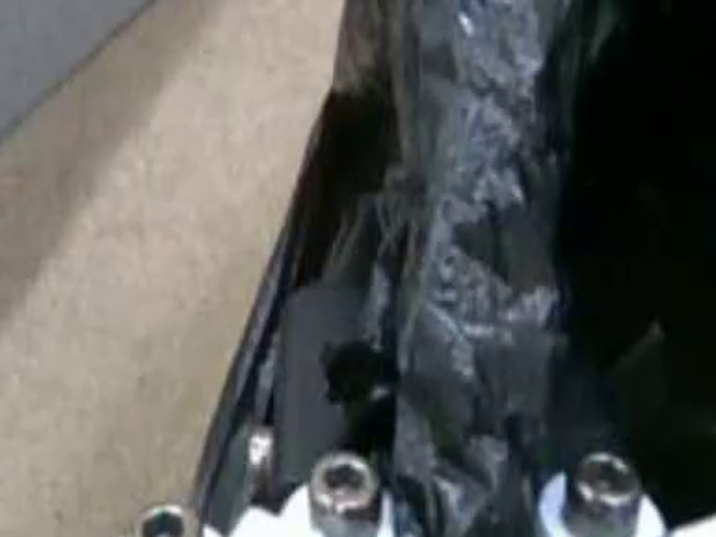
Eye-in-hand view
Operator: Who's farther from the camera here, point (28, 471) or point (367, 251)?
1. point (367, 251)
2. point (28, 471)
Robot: 2.
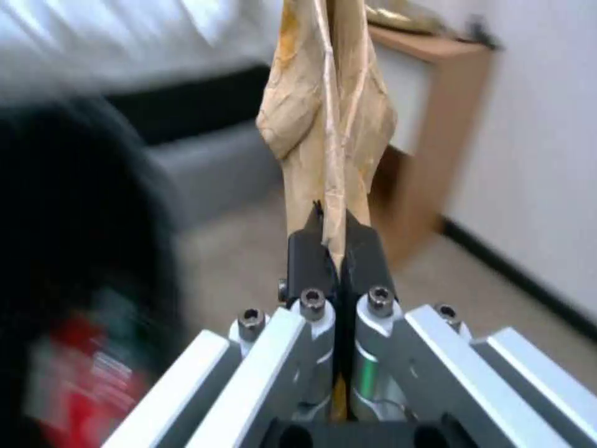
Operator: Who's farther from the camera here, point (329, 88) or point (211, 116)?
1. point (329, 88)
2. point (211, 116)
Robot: 2.
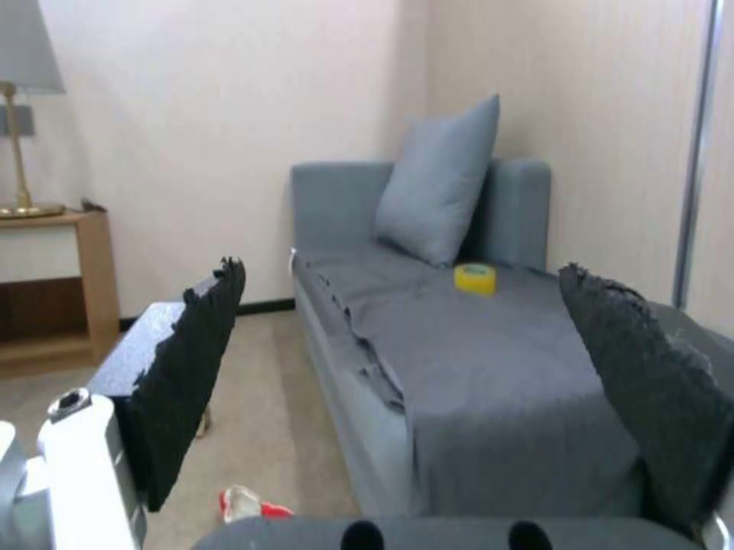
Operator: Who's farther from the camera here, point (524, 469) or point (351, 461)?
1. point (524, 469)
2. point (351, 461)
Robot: 2.
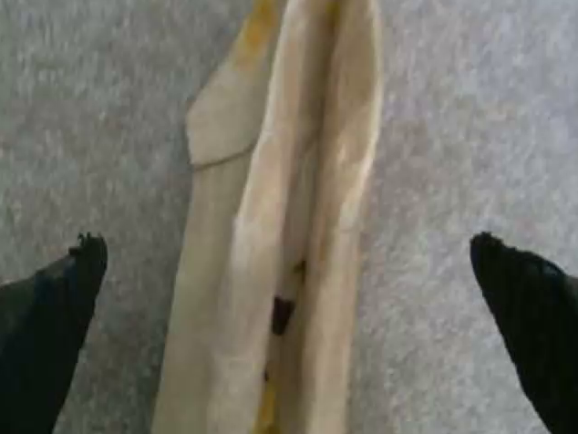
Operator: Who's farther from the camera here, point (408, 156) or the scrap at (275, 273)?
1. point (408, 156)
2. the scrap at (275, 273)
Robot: 1.
